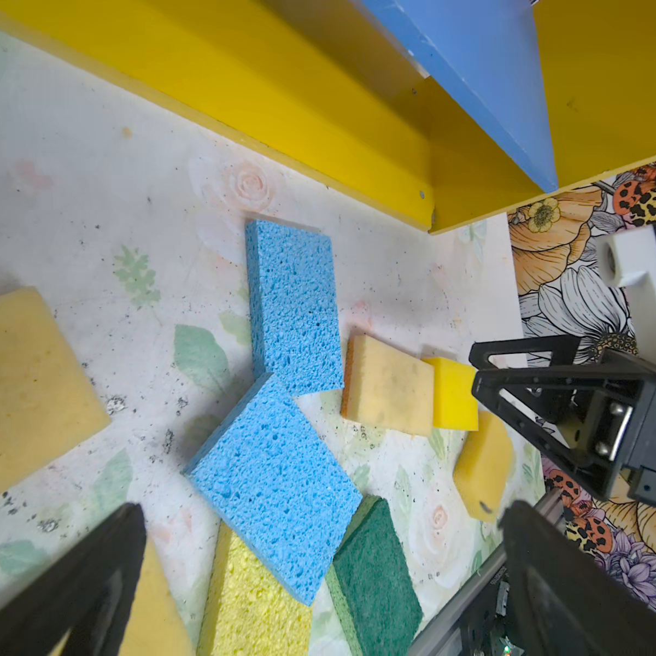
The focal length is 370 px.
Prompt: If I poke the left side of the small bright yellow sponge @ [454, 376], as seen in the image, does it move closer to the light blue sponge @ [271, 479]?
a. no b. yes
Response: a.

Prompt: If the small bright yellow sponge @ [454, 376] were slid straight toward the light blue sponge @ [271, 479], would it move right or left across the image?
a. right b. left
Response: b.

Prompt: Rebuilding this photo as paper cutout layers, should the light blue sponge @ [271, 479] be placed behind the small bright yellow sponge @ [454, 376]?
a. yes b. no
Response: b.

